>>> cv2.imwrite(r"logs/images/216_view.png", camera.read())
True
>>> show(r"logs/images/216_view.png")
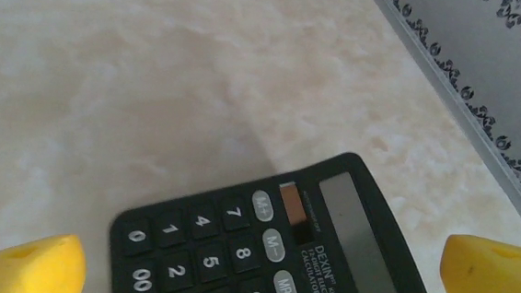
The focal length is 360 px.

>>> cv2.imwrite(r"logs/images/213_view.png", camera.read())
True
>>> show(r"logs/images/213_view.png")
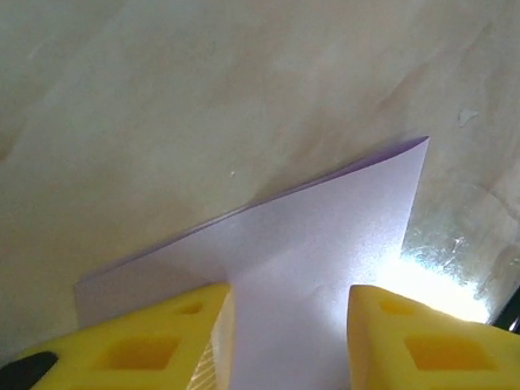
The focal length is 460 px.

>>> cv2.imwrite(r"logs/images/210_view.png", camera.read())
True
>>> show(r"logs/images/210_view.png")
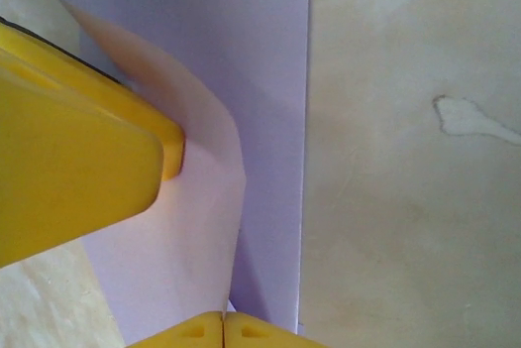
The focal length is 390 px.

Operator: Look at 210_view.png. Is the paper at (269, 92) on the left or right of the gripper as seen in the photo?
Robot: Right.
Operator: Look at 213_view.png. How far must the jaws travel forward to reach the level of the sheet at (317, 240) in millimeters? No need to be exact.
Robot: 21 mm.
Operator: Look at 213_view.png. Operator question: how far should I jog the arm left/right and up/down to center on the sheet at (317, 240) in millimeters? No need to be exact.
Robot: Right 7 mm, up 0 mm.
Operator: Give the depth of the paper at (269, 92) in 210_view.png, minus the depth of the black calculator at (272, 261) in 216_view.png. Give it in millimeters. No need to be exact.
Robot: -85 mm.
